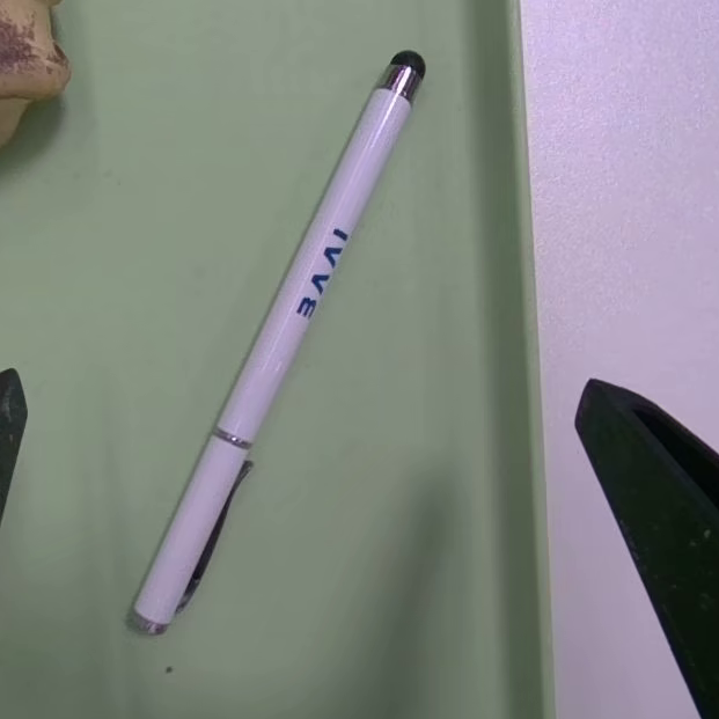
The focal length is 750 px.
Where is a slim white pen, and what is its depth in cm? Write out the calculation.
Location: (221, 467)
Opposite edges: (147, 633), (410, 51)
Span in the image = √((410 − 147)² + (633 − 51)²) = 639 px
Actual span ≈ 13.8 cm
Distance from the camera = focal length × actual span / span in the image = 750 × 13.8 / 639 = 16.2 cm
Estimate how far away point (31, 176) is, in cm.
16.4
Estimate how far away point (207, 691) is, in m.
0.17
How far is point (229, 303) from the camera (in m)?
0.17
